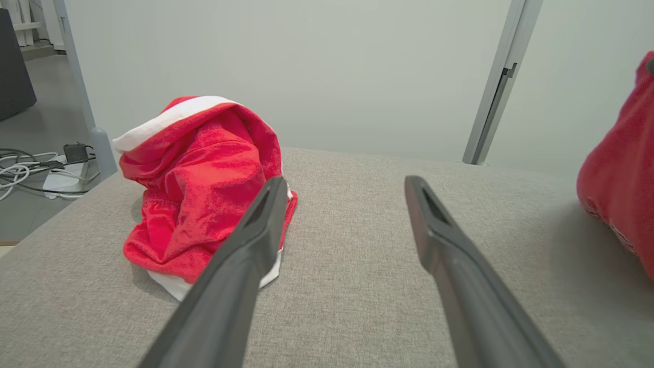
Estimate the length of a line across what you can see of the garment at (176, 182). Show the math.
Actual size ≈ 14.0 cm
Edges: (123, 249), (240, 104)
Apparent size = √((240 − 123)² + (249 − 104)²) = 186 px
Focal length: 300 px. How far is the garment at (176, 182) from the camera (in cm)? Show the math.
Depth = focal length × actual size ÷ apparent size = 300 × 14.0 ÷ 186 = 22.6 cm
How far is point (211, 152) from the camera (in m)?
0.233
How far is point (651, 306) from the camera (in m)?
0.243
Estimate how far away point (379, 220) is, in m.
0.314
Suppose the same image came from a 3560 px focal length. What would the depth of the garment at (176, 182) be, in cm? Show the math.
Depth = focal length × actual size ÷ apparent size = 3560 × 14.0 ÷ 186 = 268.0 cm
